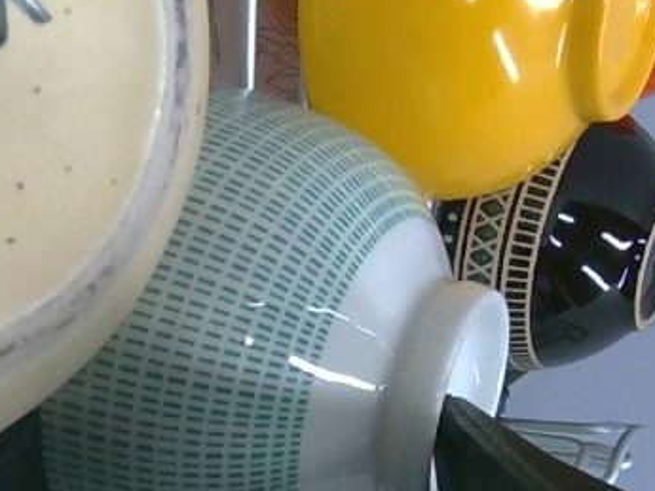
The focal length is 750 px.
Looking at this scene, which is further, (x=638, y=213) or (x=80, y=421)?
(x=638, y=213)

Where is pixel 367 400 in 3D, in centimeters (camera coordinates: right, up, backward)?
(0.6, -2.3, -11.0)

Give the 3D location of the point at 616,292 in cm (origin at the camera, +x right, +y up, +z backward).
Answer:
(9.2, -1.6, -24.7)

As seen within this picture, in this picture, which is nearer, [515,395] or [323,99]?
[323,99]

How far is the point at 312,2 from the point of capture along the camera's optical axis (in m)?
0.17

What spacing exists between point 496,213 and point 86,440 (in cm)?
16.8

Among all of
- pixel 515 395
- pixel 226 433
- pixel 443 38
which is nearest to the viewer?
pixel 226 433

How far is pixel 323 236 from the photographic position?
112mm

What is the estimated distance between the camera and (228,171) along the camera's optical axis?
0.368ft

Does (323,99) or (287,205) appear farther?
(323,99)

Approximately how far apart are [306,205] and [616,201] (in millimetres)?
162

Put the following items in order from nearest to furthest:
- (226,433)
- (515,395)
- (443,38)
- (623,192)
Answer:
(226,433) < (443,38) < (623,192) < (515,395)

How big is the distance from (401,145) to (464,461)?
0.09 metres

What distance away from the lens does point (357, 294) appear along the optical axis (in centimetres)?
11.2

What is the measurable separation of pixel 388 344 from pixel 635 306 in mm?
167

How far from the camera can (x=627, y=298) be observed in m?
0.25

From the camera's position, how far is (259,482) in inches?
4.09

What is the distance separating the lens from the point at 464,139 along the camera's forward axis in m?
0.18

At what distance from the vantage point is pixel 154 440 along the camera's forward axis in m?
0.10

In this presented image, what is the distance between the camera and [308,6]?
0.17 metres

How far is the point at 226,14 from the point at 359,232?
12.6 cm

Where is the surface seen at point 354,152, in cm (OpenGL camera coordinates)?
(0.4, 1.5, -12.9)

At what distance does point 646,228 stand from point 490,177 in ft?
0.27
